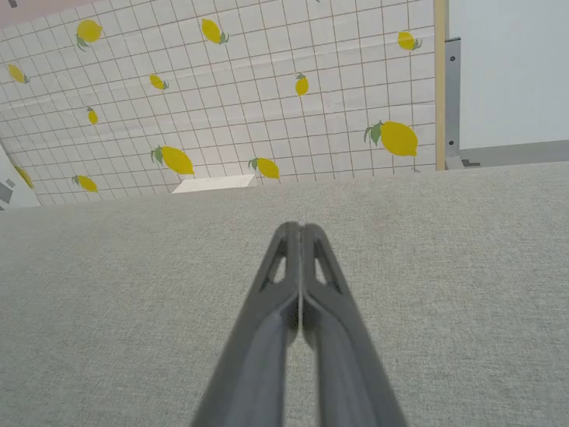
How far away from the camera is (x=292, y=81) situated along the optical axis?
0.869m

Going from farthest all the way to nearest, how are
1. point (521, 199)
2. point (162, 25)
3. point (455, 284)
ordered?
point (162, 25) > point (521, 199) > point (455, 284)

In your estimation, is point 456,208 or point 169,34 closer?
point 456,208

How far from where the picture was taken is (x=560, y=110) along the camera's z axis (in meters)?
0.943

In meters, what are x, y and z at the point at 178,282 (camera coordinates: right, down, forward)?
(-0.084, 0.055, 0.308)

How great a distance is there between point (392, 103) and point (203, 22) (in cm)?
46.1

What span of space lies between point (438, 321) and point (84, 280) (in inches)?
11.38

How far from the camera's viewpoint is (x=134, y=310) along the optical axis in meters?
0.288

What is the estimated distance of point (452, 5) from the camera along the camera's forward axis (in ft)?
2.864

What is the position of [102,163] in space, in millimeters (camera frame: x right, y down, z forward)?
(-544, -149, 1139)

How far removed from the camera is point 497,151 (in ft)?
3.397

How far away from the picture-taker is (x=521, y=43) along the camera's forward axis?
34.77 inches

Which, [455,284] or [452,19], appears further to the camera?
[452,19]

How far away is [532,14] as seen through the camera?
84.5cm

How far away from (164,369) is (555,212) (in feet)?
1.009

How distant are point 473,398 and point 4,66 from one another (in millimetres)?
1303

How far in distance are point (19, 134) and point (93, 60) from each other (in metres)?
0.410

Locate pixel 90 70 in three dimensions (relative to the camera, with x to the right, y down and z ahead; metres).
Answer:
(-0.501, -0.371, 0.972)

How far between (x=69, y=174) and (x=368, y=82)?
3.115 ft

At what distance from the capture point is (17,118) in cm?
111.7

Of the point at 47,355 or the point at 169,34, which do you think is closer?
the point at 47,355

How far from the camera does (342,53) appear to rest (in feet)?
2.653

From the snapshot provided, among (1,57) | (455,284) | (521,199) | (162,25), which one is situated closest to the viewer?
(455,284)
